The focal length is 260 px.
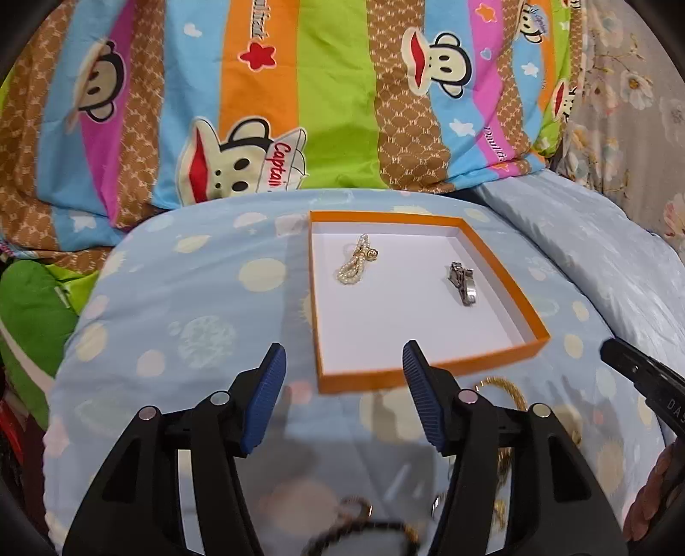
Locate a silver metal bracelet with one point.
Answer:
(463, 282)

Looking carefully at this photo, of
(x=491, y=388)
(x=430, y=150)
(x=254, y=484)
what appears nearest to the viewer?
(x=254, y=484)

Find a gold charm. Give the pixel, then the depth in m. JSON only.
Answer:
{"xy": [355, 264], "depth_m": 0.269}

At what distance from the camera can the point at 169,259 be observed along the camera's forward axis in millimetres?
253

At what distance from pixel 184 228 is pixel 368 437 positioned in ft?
1.068

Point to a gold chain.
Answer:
[508,391]

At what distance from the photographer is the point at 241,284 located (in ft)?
0.791

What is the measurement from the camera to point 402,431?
15.4 centimetres

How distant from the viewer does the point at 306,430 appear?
0.496 feet

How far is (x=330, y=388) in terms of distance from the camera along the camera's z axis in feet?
0.539

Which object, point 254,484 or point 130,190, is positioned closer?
point 254,484

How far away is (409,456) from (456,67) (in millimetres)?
711

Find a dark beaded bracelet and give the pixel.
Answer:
[363, 526]

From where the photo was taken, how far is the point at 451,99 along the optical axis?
45.9 centimetres

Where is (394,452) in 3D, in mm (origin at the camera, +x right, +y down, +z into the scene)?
(34, 114, 142)

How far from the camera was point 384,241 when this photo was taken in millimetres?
319

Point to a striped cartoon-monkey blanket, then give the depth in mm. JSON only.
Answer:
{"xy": [278, 93], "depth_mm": 352}

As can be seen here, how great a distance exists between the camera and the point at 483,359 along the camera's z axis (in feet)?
0.557

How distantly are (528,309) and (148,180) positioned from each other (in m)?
0.557

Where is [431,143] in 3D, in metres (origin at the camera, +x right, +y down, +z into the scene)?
(0.174, -0.264, 0.448)

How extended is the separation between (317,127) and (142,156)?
32.0 centimetres

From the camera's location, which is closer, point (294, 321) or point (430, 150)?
point (294, 321)
